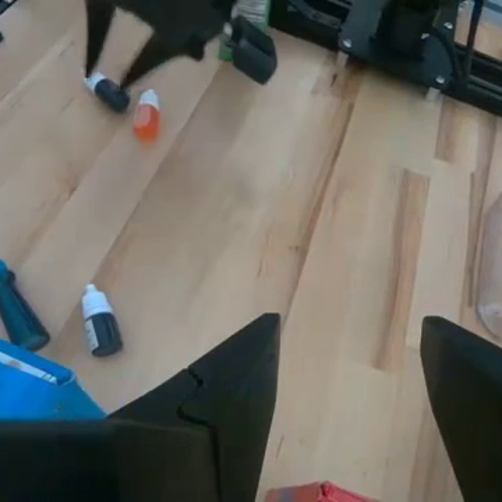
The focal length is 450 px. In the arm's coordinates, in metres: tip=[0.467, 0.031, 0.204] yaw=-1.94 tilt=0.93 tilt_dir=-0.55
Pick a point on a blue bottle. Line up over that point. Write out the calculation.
Blue bottle: pixel (7, 301)
Spot straight below the gripper: (254, 451)
Error right in the image ≈ -0.162 m
Error up in the image ≈ 0.078 m
Image right, in the arm's axes = (cos(yaw), sin(yaw)) = (cos(-1.94), sin(-1.94)) = (-0.361, -0.933)
Image up, in the arm's axes = (-sin(yaw), cos(yaw)) = (0.933, -0.361)
Move = error right × image right + error up × image up = -0.162 × (-0.361, -0.933) + 0.078 × (0.933, -0.361) = (0.131, 0.123) m
New position = tip + move = (0.467, 0.031) + (0.131, 0.123) = (0.598, 0.154) m
Distance to move = √(0.131² + 0.123²) = 0.180 m
Lined up before moving (within 0.02 m)? 0.180 ≥ 0.02, so no
